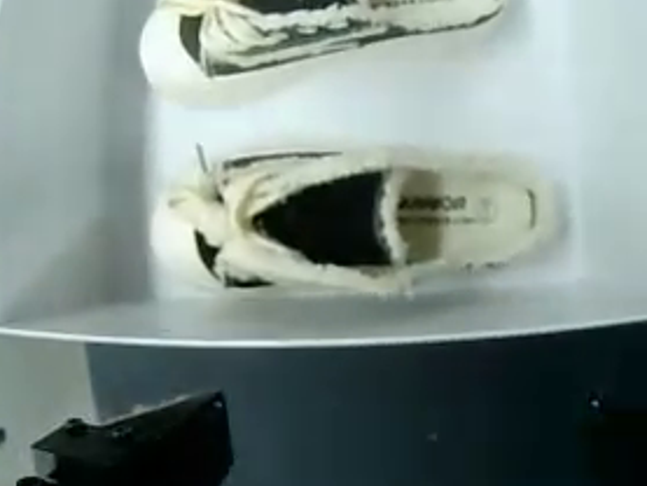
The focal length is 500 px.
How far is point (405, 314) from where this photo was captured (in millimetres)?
254

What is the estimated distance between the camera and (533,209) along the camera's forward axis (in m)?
0.296

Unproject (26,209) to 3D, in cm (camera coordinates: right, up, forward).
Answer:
(-19.8, 2.0, 28.4)

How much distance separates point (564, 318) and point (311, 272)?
12.9 cm

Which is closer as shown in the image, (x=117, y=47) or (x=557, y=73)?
(x=557, y=73)

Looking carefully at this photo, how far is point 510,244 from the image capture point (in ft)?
0.988

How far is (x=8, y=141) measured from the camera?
0.861ft

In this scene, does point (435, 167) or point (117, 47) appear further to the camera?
point (117, 47)

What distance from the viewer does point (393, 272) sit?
27.3 cm

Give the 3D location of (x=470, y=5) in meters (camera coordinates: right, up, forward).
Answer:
(0.094, 0.160, 0.294)

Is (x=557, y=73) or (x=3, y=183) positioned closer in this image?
(x=3, y=183)

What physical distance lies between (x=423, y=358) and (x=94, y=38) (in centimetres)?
34.2

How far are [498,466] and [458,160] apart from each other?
23.2 centimetres

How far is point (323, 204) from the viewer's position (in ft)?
0.949

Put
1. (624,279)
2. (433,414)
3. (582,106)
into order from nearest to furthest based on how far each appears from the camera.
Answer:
(624,279), (582,106), (433,414)

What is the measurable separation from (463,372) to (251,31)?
27.2 centimetres

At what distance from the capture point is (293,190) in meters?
0.277

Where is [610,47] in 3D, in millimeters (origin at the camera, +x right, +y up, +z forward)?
(169, 119, 244)

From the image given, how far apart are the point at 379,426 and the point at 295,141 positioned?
216 mm

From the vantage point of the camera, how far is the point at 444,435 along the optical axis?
339mm

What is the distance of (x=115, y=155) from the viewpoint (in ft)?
1.203

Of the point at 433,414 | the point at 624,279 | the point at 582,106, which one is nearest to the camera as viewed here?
the point at 624,279

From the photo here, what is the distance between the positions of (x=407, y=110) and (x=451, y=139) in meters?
0.037
